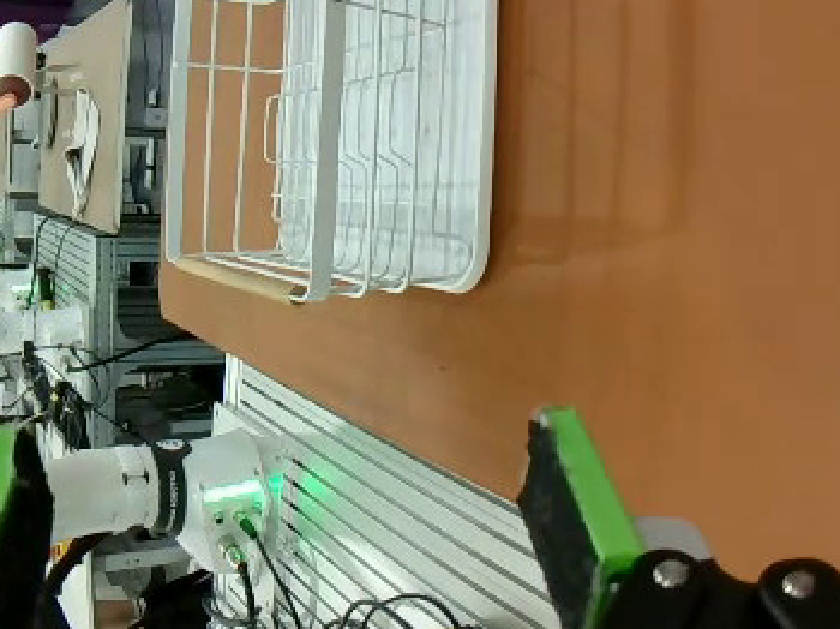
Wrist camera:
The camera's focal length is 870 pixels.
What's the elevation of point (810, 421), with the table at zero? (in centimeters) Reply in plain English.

It's 0.0 centimetres up.

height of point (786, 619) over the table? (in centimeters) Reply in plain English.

Its height is 31.1 centimetres.

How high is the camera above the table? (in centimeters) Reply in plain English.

The camera is at 39.9 centimetres.

